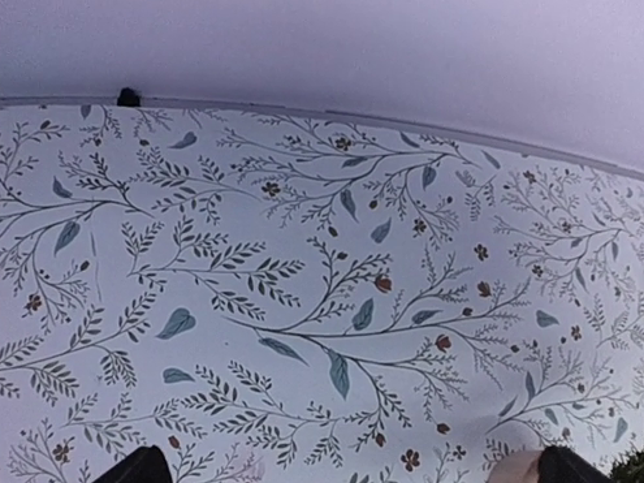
distance camera point [543, 139]
Answer in inches. Answer: approx. 21.0 inches
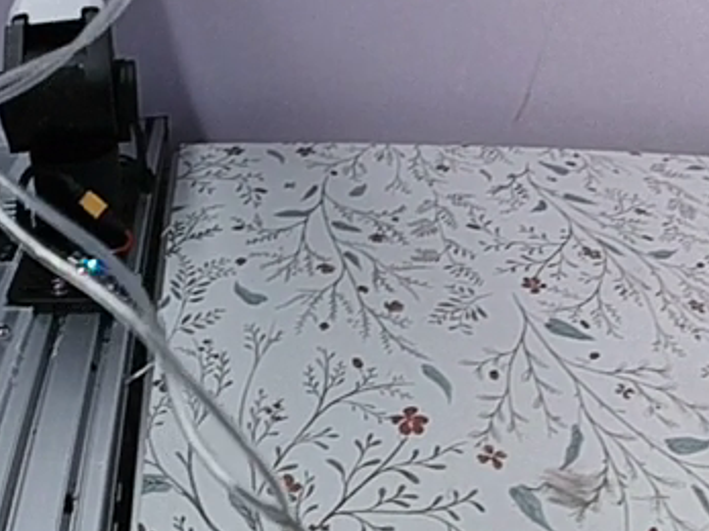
distance camera point [685, 66]
Answer in inches. Answer: approx. 28.6 inches
